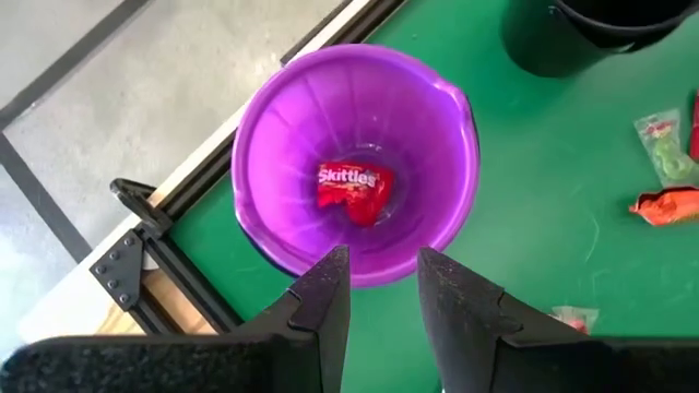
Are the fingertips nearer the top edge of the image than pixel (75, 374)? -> Yes.
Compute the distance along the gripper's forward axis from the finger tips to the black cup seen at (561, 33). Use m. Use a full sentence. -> The approach-axis offset between the TCP and the black cup seen at (561, 33) is 0.216 meters.
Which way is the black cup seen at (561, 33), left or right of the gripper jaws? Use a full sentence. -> Compared with the jaws, the black cup seen at (561, 33) is off to the right.
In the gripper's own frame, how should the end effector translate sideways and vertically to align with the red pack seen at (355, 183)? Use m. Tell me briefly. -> Go 0.008 meters to the left and 0.047 meters down.
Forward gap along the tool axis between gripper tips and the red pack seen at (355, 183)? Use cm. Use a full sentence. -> Depth-wise, along the approach, the red pack seen at (355, 183) lies in front of the fingers by 23.2 centimeters.
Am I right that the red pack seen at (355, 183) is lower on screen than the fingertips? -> No.
